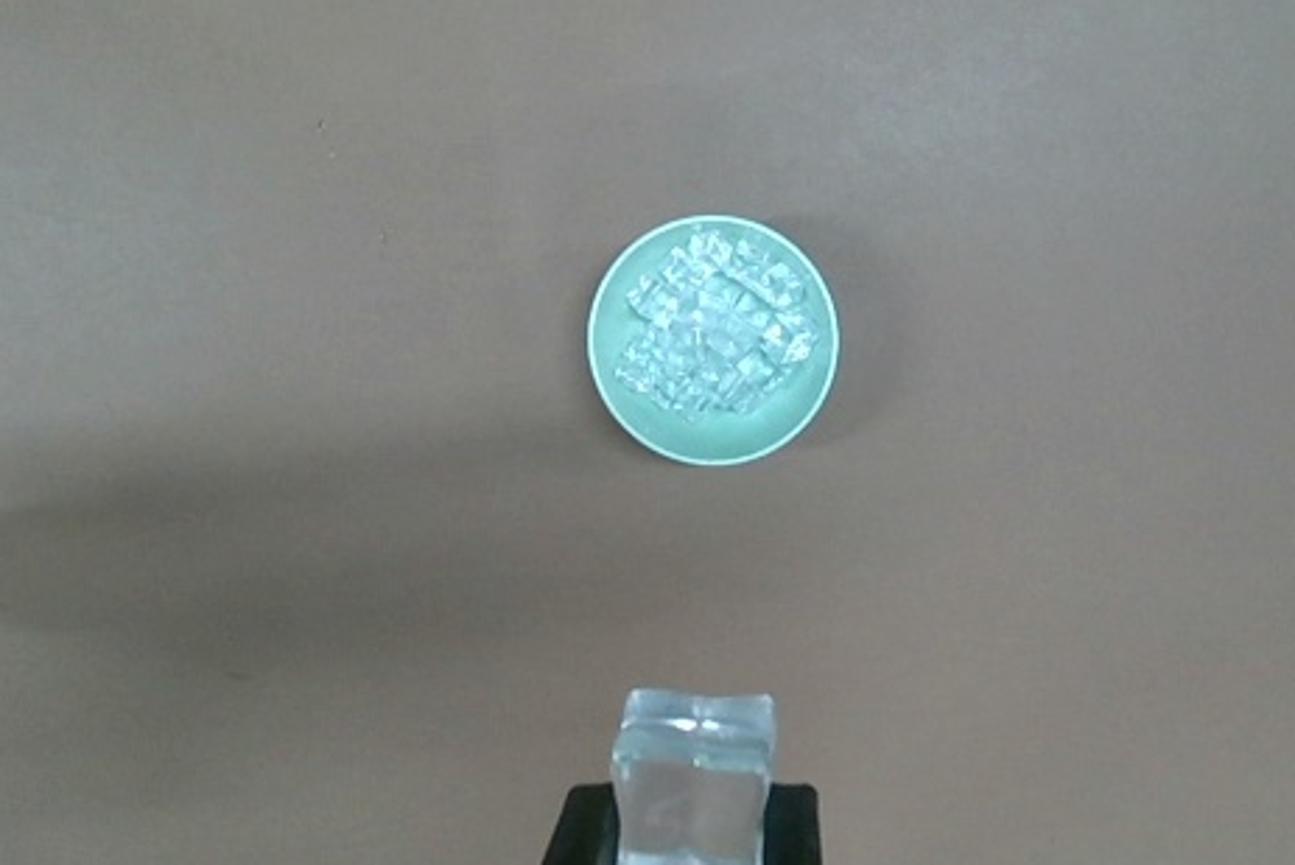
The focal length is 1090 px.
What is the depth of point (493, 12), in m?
0.60
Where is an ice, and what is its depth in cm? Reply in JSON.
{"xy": [689, 754], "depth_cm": 15.7}
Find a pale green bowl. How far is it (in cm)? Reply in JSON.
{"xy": [728, 438], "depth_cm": 60.9}
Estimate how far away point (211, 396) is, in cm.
64.5
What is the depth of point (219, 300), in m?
0.63
